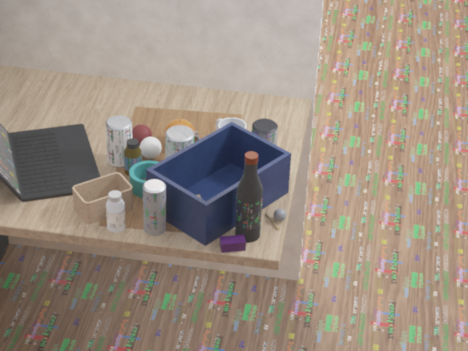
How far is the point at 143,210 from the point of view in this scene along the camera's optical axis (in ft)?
8.46

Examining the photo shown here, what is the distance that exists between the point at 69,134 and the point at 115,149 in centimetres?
19.7

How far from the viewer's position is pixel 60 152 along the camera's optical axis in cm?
285.7

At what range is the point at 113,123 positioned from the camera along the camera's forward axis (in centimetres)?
277.5

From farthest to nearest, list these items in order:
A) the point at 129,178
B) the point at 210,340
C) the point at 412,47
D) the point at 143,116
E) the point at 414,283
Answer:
the point at 412,47 > the point at 414,283 > the point at 210,340 > the point at 143,116 > the point at 129,178

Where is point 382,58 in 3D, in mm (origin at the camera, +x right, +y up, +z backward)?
(636, 501, -4718)

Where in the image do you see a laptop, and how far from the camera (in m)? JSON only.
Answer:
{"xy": [46, 161], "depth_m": 2.818}

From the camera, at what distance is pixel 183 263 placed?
11.691ft

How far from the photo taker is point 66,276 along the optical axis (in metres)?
3.51

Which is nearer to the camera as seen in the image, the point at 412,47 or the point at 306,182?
the point at 306,182

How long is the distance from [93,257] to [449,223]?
4.021 feet

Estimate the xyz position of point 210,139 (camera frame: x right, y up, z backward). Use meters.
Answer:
(-0.059, 0.090, -2.744)

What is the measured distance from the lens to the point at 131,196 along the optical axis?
266.0 cm

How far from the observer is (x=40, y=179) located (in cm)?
275.6

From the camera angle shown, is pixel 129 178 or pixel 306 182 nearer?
pixel 129 178

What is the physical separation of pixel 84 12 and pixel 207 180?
660 millimetres

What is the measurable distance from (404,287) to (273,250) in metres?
1.06

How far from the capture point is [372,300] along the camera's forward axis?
11.358 feet
